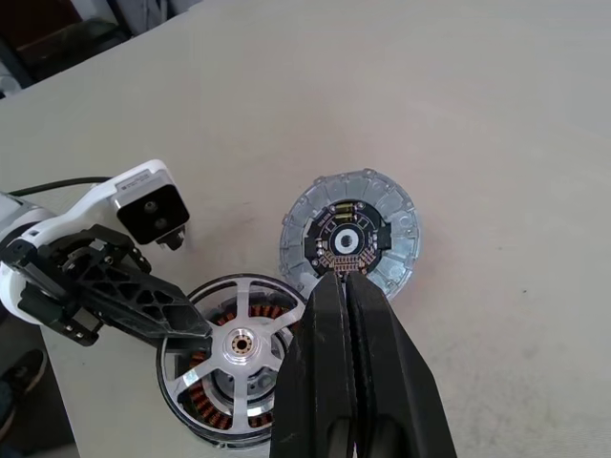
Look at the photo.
If I'm looking through this camera, how far away is the point at <113, 293>? I need it in cm. 18.7
I want to know how far the point at <243, 287> is from the camera. I need it in cm. 23.2
Would you say the point at <507, 371> lies more than 9cm from where the camera is? True or false? true
Camera-to-point at <61, 390> range? I need it in cm. 26.5
Could you work out the distance between the point at <507, 371> and the point at <597, 267>? I need it in cm. 9.5
Please determine how far apart the point at <113, 293> and the point at <61, 390> are. I need it in cm. 13.7
Can you measure the point at <243, 287> to the point at <463, 276>? I need it in cm. 14.4
The point at <597, 267> is less than 20cm from camera, true? True or false? false
